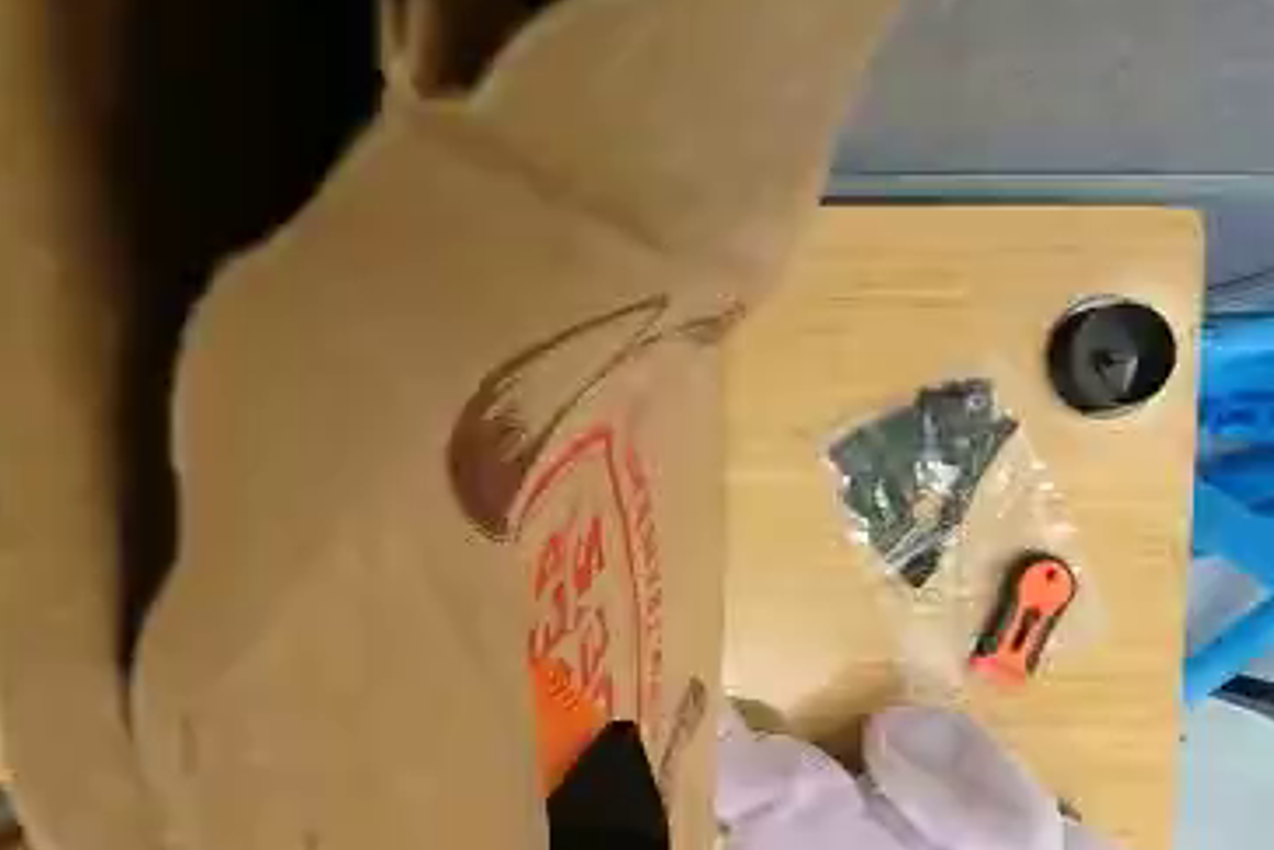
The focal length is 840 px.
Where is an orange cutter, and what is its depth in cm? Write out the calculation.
Position in the image: (1041, 585)
Endpoints: (995, 680), (1056, 557)
Size in the image = sqrt((1056 - 995)^2 + (680 - 557)^2) = 137 px
Real size: about 10.4 cm
Depth = focal length * real size / size in the image = 840 * 10.4 / 137 = 63.8 cm
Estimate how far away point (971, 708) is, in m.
0.66
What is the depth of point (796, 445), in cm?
64.7
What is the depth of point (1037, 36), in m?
0.47
